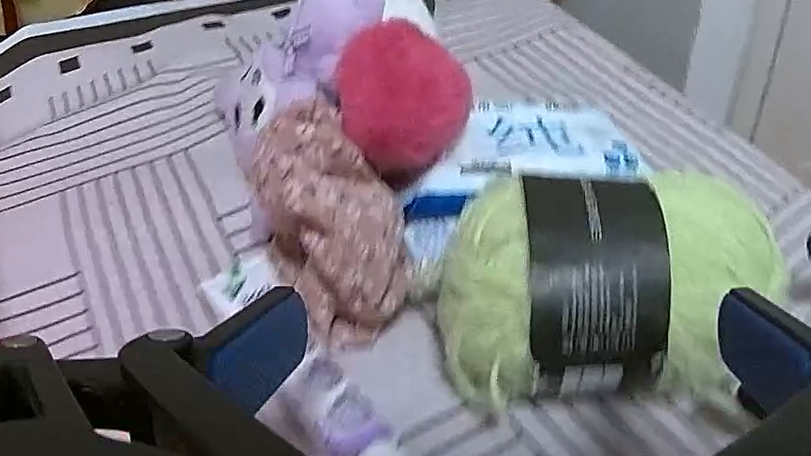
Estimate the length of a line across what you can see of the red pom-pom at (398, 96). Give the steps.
Actual size ≈ 5.4 cm
Opposite edges: (348, 43), (447, 148)
Apparent size = √((447 - 348)² + (148 - 43)²) = 144 px
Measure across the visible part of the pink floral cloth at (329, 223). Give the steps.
Actual size ≈ 8.1 cm
Opposite edges: (271, 120), (386, 323)
Apparent size = √((386 - 271)² + (323 - 120)²) = 233 px
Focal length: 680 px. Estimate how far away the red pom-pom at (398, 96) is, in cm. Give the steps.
Depth = focal length · actual size / apparent size = 680 · 5.4 / 144 = 25.5 cm
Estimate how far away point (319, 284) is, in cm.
23.4
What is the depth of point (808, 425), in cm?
7.0
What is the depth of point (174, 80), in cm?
37.0
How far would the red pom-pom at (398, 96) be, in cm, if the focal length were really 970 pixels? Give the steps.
Depth = focal length · actual size / apparent size = 970 · 5.4 / 144 = 36.4 cm
